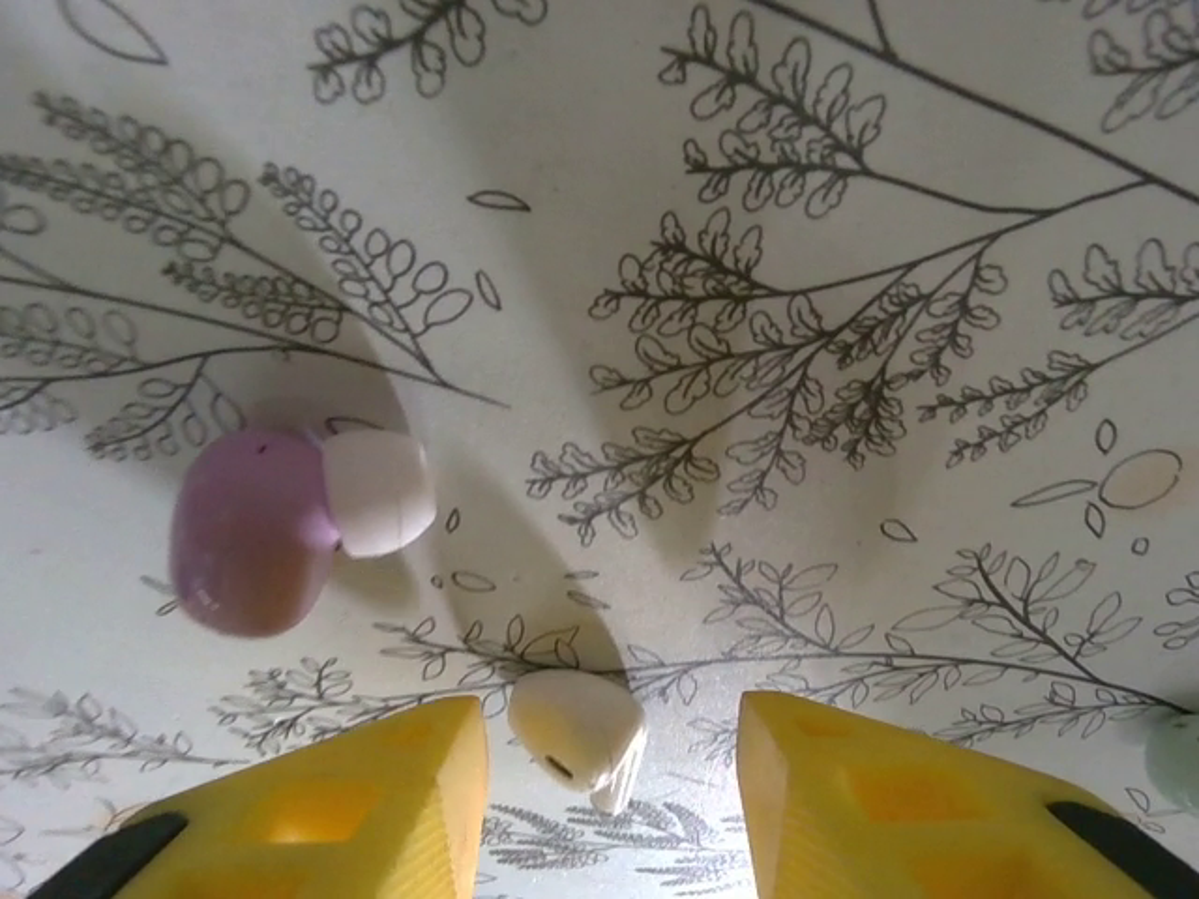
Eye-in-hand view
The span of the pale white earbud at (581, 725) from edge to edge is 0.015 m.
At its longest, the pale white earbud at (581, 725) measures roughly 0.020 m.
